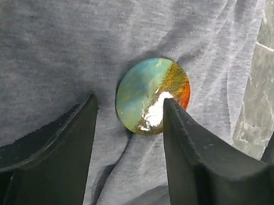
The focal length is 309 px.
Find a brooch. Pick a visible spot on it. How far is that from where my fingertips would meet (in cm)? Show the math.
Where the fingertips would meet: pixel (128, 104), depth ≈ 14.9 cm
Brooch: pixel (153, 96), depth ≈ 16.3 cm
Forward = object depth - fingertip depth = 16.3 - 14.9 = 1.4 cm
Right of the fingertips ≈ 1.3 cm
Down from the fingertips ≈ -0.2 cm
Total distance = √(forward² + right² + down²) = √(1.4² + 1.3² + (-0.2)²) = 1.9 cm
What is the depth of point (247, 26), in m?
0.22
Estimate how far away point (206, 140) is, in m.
0.09
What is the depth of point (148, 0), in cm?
15.4
